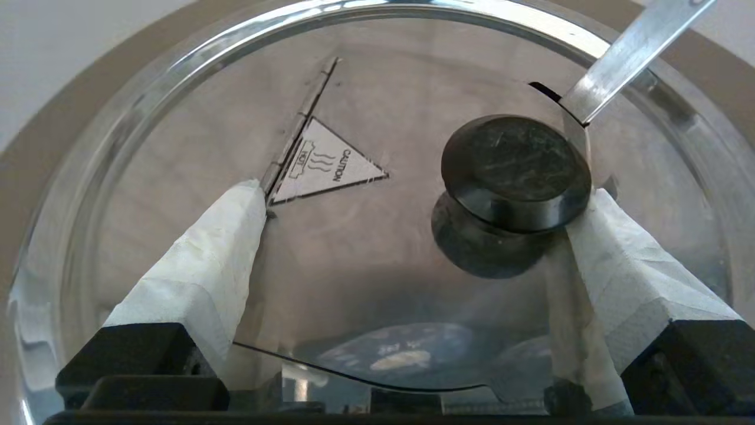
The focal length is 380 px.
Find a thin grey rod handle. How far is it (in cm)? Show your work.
Location: (625, 55)
Edges: (622, 34), (649, 63)
Size in the image = √((649 - 622)² + (63 - 34)²) = 40 px
True size ≈ 1.5 cm
Depth = focal length · true size / size in the image = 380 · 1.5 / 40 = 14.2 cm
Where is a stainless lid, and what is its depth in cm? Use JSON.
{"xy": [383, 106], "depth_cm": 16.8}
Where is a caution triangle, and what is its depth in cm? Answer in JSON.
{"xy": [327, 162], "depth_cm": 15.3}
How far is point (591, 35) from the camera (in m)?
0.182
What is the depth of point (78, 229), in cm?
13.3
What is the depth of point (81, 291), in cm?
12.2
